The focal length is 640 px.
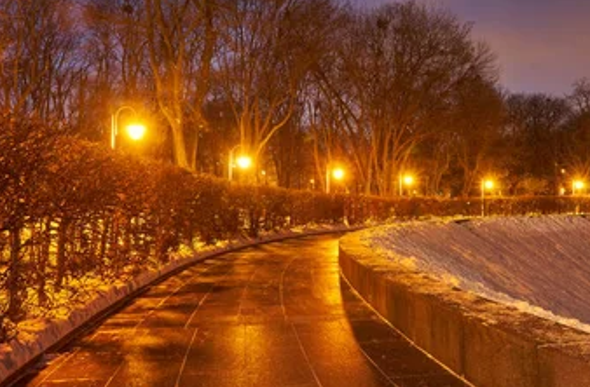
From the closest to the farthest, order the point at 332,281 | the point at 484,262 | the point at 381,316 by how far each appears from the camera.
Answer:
1. the point at 381,316
2. the point at 332,281
3. the point at 484,262

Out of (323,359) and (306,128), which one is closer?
(323,359)

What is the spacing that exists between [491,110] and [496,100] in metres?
2.22

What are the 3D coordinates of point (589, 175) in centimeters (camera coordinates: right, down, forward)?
(2997, -188, 6365)

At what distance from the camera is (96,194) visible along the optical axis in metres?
8.64

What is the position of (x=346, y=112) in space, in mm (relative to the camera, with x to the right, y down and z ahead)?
(3220, -5070, 39204)

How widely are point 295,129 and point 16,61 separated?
2849 cm

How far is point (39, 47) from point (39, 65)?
165cm

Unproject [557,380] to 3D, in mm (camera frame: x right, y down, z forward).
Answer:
(1552, 1103, 3767)

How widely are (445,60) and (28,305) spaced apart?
32609 millimetres

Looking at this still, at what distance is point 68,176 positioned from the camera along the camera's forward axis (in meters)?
7.74

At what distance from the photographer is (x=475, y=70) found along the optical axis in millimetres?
37007

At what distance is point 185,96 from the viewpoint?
26.6 meters

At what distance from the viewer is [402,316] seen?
22.6 ft

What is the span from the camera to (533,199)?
48.5 m

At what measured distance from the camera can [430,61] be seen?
36214 mm

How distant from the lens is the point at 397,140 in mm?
38421

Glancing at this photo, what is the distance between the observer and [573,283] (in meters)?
24.1

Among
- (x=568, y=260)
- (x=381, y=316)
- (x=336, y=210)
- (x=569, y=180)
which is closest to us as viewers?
(x=381, y=316)

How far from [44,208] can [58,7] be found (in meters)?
23.6

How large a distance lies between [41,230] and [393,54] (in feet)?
103

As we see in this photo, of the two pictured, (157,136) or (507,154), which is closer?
(157,136)

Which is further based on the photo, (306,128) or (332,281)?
(306,128)
